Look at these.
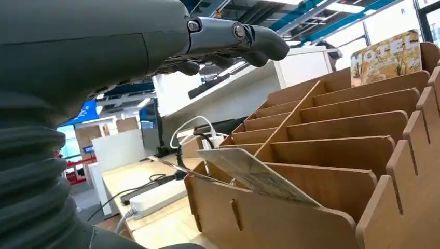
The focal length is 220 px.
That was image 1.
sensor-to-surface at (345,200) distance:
113 millimetres.
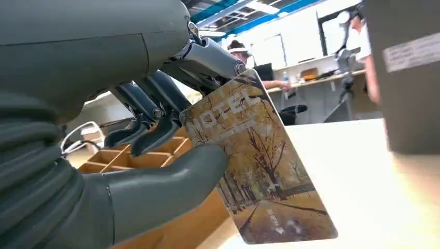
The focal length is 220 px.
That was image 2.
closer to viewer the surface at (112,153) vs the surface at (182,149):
The surface at (182,149).
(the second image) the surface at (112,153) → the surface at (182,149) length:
154 millimetres.
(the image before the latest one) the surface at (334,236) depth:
95 millimetres.
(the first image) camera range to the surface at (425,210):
111 millimetres.
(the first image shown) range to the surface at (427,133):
118 millimetres.
